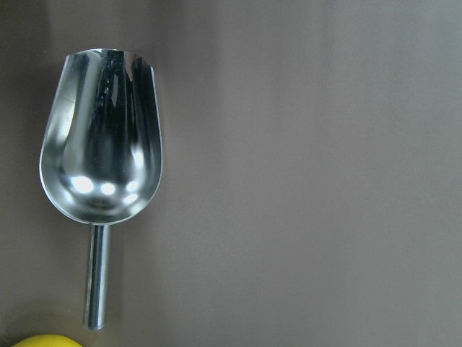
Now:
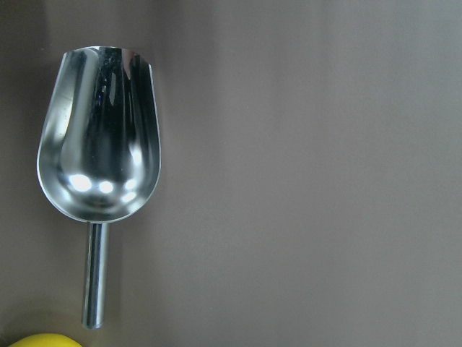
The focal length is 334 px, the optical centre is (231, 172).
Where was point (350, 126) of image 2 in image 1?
[350, 128]
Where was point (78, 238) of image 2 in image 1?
[79, 239]
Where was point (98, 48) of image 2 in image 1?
[100, 50]
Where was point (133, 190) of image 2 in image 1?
[135, 192]
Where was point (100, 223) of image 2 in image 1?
[102, 225]
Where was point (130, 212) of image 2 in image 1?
[132, 213]
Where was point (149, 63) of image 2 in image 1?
[150, 66]
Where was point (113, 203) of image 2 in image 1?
[115, 205]
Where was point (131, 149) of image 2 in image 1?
[133, 151]
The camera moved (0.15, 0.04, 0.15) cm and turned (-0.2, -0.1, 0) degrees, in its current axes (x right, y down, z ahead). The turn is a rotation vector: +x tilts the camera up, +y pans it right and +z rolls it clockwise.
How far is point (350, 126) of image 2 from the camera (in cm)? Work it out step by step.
Same point in image 1: (350, 128)
Lens distortion: small
Corrected for the turn = (350, 128) rotated by (0.2, 0.1, 0) degrees = (351, 127)
Parallax in x = 351 − 350 = 1 px, too small to triangulate
Depth by eye ≈ 32.9 cm
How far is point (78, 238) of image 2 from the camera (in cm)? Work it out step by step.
Same point in image 1: (79, 239)
Lens distortion: small
Corrected for the turn = (79, 239) rotated by (0.2, 0.1, 0) degrees = (80, 238)
Parallax in x = 80 − 78 = 2 px, too small to triangulate
Depth by eye ≈ 32.7 cm
